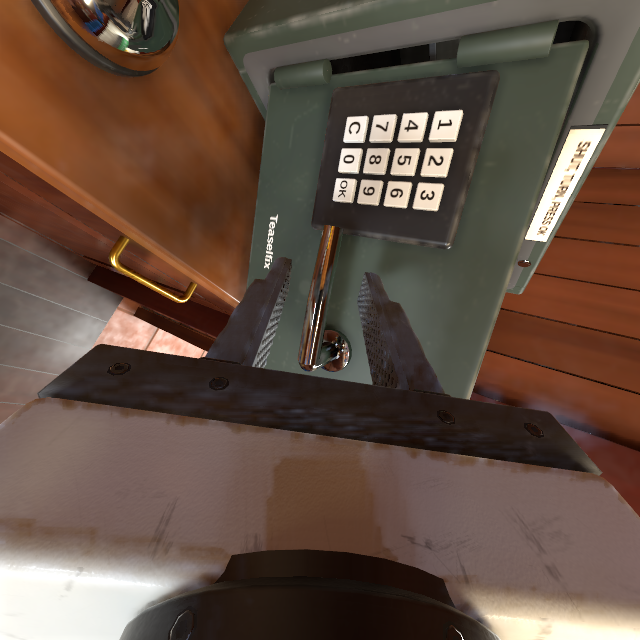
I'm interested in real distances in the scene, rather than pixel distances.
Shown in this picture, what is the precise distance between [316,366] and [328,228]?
0.345 ft

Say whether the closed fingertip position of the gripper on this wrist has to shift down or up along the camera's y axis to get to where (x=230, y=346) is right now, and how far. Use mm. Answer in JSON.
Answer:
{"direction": "down", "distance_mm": 37}

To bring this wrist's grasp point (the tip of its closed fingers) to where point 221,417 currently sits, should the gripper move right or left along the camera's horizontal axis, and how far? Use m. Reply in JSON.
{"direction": "left", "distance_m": 0.026}

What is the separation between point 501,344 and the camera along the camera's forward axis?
478 mm

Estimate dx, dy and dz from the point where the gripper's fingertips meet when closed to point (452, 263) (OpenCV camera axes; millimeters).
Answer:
(92, -13, 4)

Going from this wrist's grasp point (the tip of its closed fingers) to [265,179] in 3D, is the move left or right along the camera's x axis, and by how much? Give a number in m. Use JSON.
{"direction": "left", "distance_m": 0.058}

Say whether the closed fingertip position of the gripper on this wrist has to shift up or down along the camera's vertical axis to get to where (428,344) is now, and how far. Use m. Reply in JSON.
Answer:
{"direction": "down", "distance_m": 0.047}

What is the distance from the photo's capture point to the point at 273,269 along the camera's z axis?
17.6cm

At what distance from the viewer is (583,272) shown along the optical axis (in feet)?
1.56

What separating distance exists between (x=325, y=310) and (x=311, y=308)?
1.1 centimetres

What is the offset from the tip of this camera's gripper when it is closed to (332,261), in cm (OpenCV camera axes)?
(0.5, -1.5, 0.3)

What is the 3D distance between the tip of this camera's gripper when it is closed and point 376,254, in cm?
5.9

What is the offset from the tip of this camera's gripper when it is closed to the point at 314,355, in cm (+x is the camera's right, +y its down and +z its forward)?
(-0.8, 5.5, 1.9)

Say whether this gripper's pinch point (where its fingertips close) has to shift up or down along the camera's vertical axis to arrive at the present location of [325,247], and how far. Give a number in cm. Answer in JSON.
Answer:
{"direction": "up", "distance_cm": 2.4}

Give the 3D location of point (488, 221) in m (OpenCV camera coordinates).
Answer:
(0.114, -0.067, 0.196)

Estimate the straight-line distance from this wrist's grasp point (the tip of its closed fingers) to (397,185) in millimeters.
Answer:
87

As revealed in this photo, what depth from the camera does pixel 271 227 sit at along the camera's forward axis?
28.9 centimetres

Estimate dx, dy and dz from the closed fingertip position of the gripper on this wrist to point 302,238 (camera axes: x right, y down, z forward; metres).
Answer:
(-0.021, -0.049, 0.066)

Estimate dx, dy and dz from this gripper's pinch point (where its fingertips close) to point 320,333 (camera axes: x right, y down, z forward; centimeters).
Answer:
(-0.4, 3.8, 1.6)

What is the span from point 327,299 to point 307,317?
0.067ft
